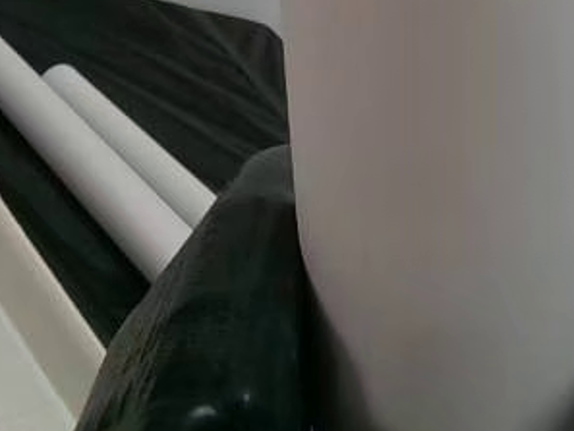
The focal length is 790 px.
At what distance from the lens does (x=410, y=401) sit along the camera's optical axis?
6.5 centimetres

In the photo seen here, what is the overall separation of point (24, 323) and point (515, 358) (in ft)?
0.976

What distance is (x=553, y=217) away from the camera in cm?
5.7

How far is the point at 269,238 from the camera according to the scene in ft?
0.221

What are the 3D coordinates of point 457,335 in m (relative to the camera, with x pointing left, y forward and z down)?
(-0.013, 0.061, 0.009)

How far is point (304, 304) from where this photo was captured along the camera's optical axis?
70mm

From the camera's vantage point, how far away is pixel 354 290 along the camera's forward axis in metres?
0.064

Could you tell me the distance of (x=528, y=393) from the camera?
6.3 cm

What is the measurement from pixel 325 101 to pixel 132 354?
0.024 meters

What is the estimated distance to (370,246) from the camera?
0.061m

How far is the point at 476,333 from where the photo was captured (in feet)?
0.199

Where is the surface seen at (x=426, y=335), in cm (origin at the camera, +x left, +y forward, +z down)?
(-1.1, 6.2, 0.9)

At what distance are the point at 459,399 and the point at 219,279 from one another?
2.1cm

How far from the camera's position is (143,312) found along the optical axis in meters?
0.064

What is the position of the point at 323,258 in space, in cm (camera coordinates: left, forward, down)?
(-0.3, 6.5, 0.3)
